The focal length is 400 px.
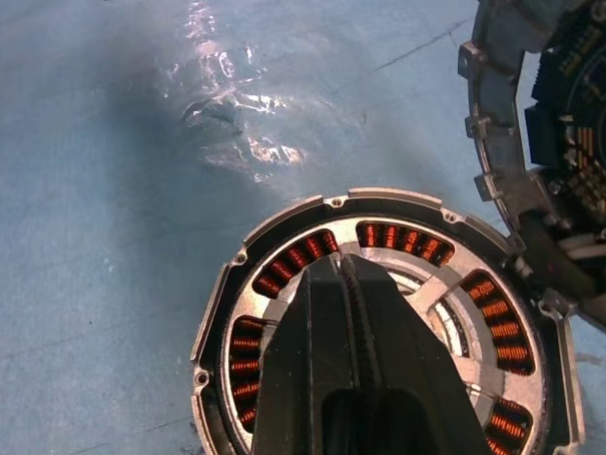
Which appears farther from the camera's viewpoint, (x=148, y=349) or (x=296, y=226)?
(x=148, y=349)

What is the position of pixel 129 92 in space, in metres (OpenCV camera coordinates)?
(-0.092, -0.072, 0.206)

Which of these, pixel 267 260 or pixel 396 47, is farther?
pixel 396 47

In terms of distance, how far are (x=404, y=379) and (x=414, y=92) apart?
6.52 inches

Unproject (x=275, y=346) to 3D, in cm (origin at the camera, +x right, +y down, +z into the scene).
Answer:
(-0.5, 2.0, 6.8)

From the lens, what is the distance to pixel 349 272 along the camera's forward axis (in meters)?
0.092

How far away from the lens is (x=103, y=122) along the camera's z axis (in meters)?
0.195

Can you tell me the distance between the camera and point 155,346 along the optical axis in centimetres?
13.8

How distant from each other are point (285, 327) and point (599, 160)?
0.239ft

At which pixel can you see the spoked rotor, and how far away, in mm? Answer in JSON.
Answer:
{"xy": [440, 302], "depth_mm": 113}

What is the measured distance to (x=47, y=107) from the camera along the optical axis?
0.204 m

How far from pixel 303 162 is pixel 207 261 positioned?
60 mm

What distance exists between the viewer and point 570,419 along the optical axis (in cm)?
9.3

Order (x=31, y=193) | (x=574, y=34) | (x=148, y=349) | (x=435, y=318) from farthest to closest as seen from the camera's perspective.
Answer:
(x=31, y=193) > (x=148, y=349) > (x=435, y=318) > (x=574, y=34)

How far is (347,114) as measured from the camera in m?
0.190

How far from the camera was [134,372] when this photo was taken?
13.4 centimetres

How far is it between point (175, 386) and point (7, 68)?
0.215 m

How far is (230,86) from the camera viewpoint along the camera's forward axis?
20.5cm
